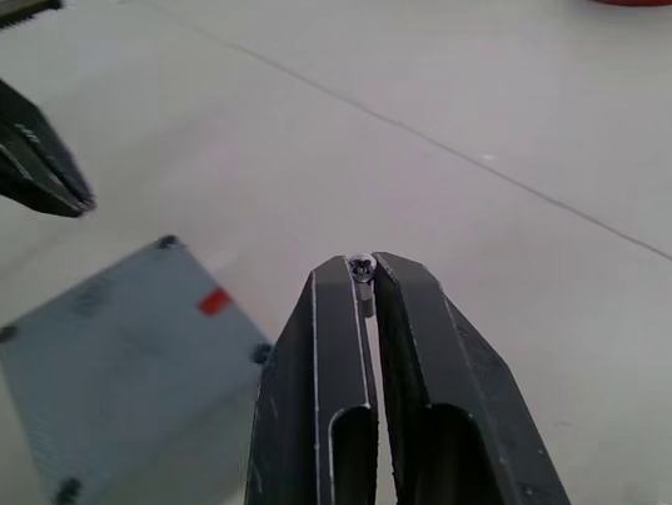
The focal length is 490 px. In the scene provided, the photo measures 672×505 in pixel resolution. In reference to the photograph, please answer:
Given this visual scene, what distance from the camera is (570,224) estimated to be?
0.25m

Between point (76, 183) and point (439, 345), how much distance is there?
0.499 ft

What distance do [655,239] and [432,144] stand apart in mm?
135

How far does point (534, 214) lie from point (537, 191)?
21 mm

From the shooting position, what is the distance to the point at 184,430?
132 mm

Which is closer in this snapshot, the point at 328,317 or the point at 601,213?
the point at 328,317

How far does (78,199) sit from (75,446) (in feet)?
0.28

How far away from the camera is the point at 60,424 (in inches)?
5.32

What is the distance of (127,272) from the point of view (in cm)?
17.3

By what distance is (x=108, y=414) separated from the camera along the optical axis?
0.14 metres

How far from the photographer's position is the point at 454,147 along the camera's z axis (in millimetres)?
309

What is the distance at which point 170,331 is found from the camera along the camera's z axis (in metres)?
0.15

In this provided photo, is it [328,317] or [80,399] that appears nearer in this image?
[328,317]

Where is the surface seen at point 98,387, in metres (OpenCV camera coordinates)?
(-0.071, 0.040, 0.142)

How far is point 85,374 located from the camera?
146 mm

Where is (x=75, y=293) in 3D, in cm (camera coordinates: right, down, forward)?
(-9.1, 1.4, 16.7)

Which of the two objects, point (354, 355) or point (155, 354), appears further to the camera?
point (155, 354)

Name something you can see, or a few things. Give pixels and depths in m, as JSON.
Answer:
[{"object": "small screw", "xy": [362, 270], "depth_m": 0.093}]
